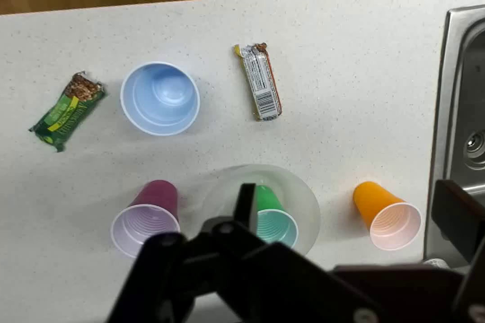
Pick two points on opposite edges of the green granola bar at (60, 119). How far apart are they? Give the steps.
Physical size ≈ 12.1 cm
Edges: (44, 142), (91, 80)
Size in the image = √((91 - 44)² + (142 - 80)²) = 78 px
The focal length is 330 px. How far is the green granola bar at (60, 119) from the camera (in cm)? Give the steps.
Depth = focal length × physical size / size in the image = 330 × 12.1 / 78 = 51.2 cm
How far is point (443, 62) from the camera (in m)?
0.572
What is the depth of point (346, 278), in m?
0.094
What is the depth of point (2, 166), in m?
0.509
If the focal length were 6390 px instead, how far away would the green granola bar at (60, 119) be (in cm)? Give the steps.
Depth = focal length × physical size / size in the image = 6390 × 12.1 / 78 = 991.3 cm
